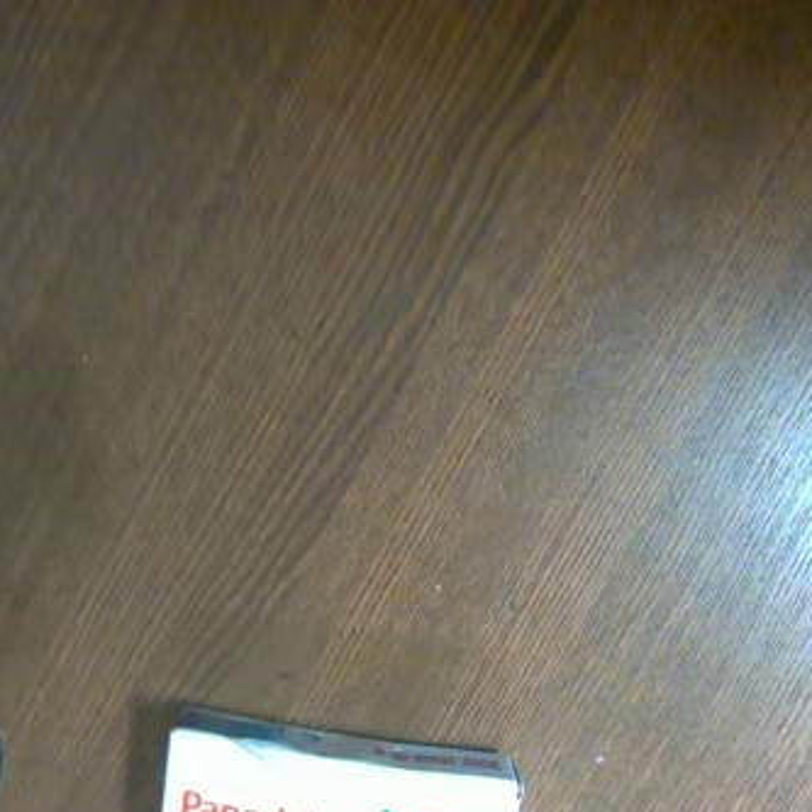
Prompt: how should the end effector move to reach the Panadol box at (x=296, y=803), relative to itself
[meters]
Response: 0.029m to the left, 0.153m down and 0.119m forward to get there.

